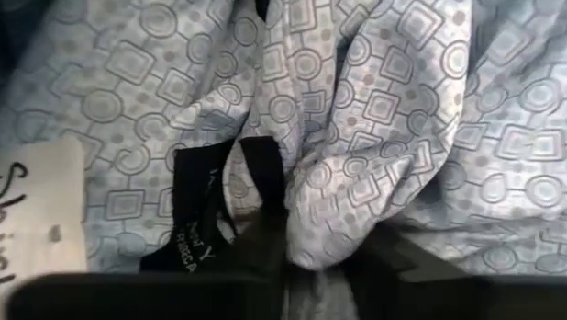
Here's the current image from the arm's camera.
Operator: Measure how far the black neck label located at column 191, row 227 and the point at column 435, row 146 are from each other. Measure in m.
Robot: 0.083
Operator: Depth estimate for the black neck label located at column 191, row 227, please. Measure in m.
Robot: 0.105
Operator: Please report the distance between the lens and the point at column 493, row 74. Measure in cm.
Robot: 9.0
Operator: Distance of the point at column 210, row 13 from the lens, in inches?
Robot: 4.0
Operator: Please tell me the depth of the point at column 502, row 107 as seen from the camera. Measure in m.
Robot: 0.089
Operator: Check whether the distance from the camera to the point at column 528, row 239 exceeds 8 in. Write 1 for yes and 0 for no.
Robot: 0
